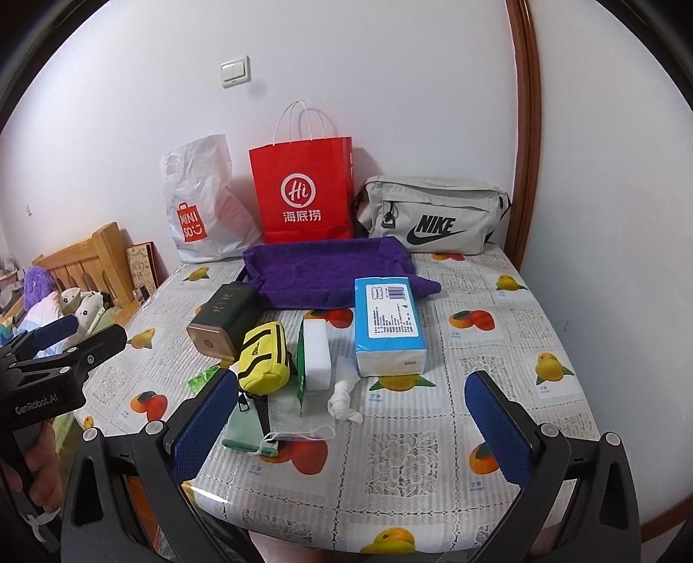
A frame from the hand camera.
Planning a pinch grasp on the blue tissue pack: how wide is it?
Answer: 3.5 inches
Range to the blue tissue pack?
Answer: 13.6 inches
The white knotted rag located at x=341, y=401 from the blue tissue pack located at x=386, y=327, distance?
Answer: 4.4 inches
